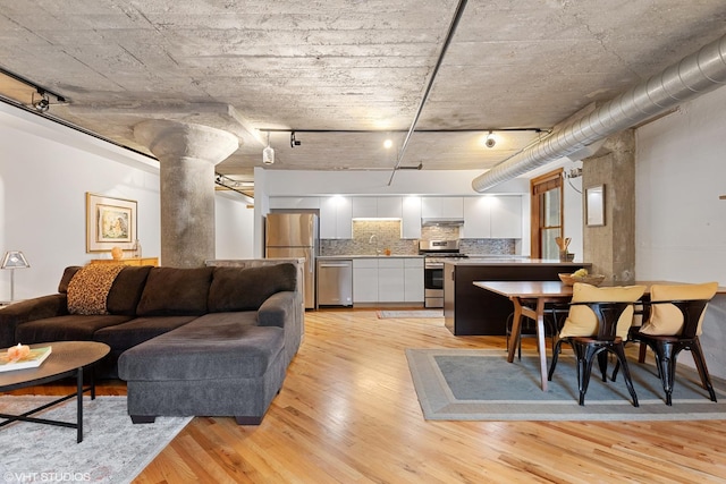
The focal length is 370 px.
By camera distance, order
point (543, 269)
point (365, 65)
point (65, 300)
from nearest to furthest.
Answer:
point (365, 65)
point (65, 300)
point (543, 269)

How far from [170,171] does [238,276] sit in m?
1.63

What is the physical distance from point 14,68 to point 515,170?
5.44 meters

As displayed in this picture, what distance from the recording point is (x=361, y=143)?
524 centimetres

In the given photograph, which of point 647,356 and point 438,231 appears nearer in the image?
point 647,356

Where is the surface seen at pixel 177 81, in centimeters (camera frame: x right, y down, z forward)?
(-163, -142, 325)

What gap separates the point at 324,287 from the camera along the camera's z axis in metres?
6.76

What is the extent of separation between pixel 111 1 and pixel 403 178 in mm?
5388

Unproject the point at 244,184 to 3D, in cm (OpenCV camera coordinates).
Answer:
(-282, -138, 880)

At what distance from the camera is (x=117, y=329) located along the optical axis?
307 cm

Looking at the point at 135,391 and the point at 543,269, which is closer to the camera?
the point at 135,391

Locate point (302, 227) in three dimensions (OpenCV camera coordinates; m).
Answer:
(-1.09, -0.26, 6.61)

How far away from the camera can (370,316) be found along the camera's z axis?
6016mm

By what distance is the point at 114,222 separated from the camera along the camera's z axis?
571cm

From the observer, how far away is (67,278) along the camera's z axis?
3701mm

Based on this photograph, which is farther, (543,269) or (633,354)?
(543,269)

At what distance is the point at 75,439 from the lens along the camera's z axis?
2191 millimetres

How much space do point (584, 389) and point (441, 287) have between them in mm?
4120

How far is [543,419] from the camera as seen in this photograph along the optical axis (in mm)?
2449

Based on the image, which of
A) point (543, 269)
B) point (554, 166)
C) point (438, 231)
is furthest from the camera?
point (438, 231)

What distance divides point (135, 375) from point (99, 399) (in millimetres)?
739

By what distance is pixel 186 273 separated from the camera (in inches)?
149

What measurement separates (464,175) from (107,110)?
18.4ft
